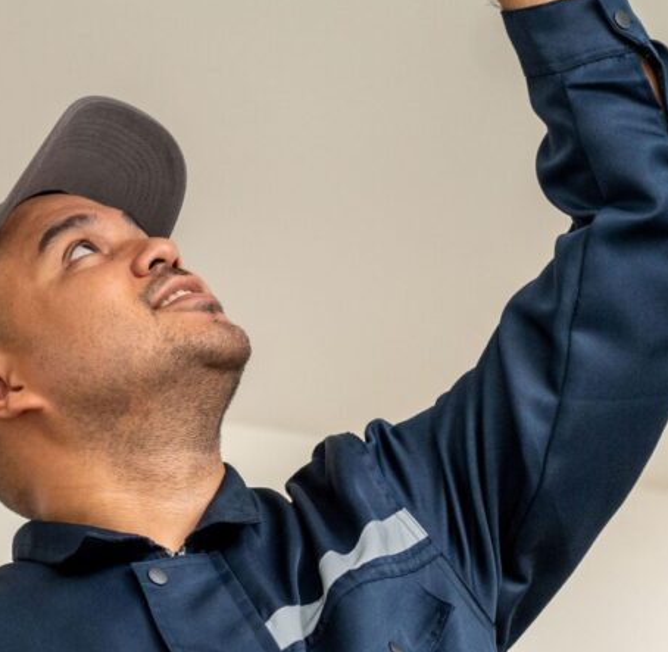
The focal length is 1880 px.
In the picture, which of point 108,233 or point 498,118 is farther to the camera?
point 498,118

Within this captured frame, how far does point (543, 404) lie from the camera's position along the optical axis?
1459mm

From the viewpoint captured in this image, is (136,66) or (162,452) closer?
(162,452)

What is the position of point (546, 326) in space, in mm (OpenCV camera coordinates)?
(163, -1, 1470)

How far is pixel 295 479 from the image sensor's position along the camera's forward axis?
1.61m

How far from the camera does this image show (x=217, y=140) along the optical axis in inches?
106

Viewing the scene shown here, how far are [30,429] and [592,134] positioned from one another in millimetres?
585

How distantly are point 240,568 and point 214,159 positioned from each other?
52.7 inches

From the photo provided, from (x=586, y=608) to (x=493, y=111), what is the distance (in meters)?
1.85

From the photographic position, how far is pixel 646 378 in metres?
1.45

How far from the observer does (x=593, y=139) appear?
4.62ft

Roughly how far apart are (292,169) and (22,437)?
1175 millimetres

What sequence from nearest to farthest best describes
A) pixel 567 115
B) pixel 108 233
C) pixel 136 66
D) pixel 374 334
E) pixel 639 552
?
pixel 567 115, pixel 108 233, pixel 136 66, pixel 374 334, pixel 639 552

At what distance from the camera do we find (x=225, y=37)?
2413 millimetres

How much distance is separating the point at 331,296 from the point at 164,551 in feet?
5.83

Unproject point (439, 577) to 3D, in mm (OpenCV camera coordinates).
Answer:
(79, 191, 1464)

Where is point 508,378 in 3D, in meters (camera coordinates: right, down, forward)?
(0.13, 0.04, 1.47)

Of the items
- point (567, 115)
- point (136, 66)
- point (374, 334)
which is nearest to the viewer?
point (567, 115)

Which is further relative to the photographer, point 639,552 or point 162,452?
point 639,552

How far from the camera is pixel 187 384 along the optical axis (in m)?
1.60

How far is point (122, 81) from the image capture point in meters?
2.50

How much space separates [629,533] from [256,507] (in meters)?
2.97

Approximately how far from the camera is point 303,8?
2.36m
